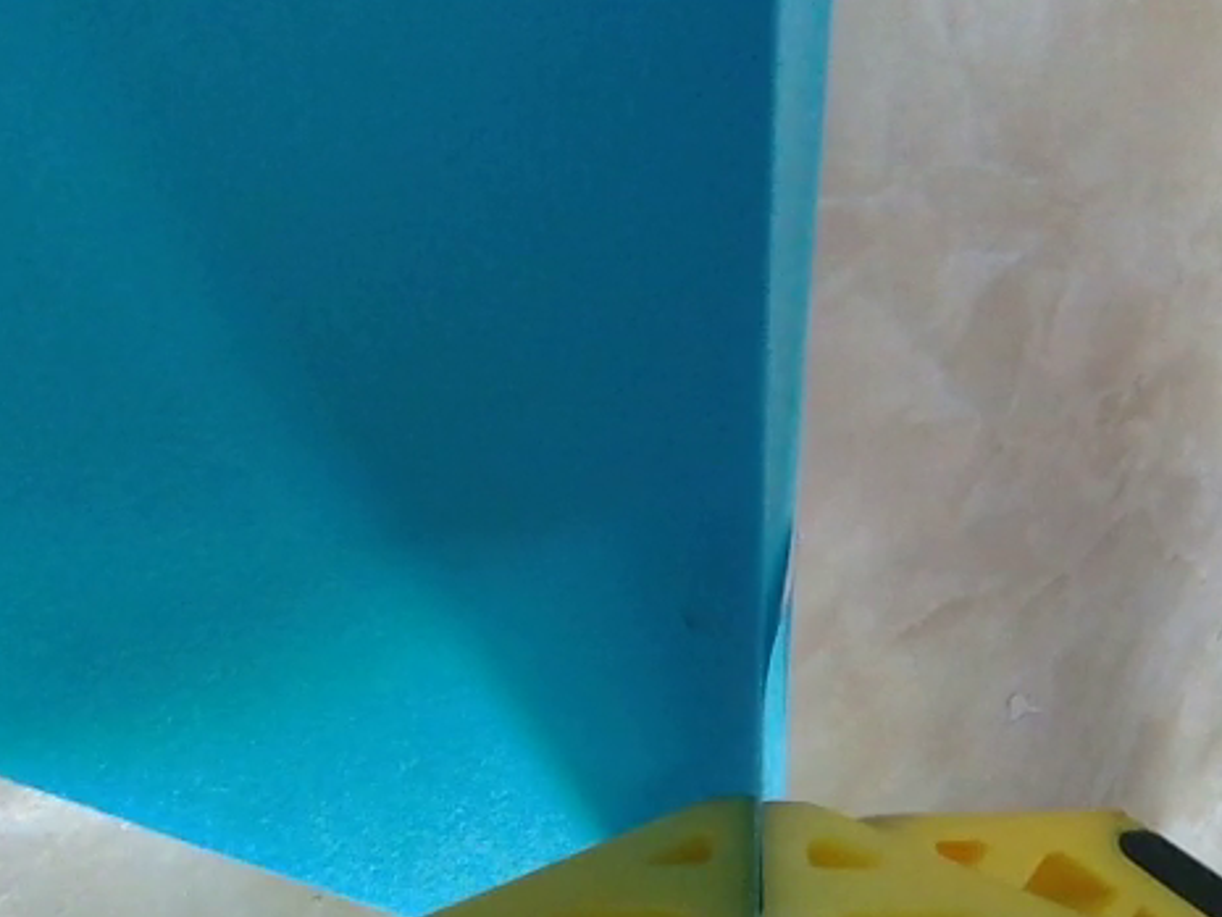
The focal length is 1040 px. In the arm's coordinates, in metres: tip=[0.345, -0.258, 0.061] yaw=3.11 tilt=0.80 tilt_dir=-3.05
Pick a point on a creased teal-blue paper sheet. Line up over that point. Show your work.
Creased teal-blue paper sheet: pixel (377, 164)
Spot straight below the gripper: (533, 694)
Error right in the image ≈ -0.011 m
Error up in the image ≈ 0.058 m
Image right, in the arm's axes = (cos(yaw), sin(yaw)) = (cos(3.11), sin(3.11)) = (-1.000, 0.032)
Image up, in the arm's axes = (-sin(yaw), cos(yaw)) = (-0.032, -1.000)
Move = error right * image right + error up * image up = -0.011 * (-1.000, 0.032) + 0.058 * (-0.032, -1.000) = (0.009, -0.058) m
Target = tip + move = (0.345, -0.258) + (0.009, -0.058) = (0.354, -0.316) m
Length of the move = sqrt(0.009^2 + (-0.058)^2) = 0.059 m
Lined up before moving (within 0.02 m)? 0.059 >= 0.02, so no
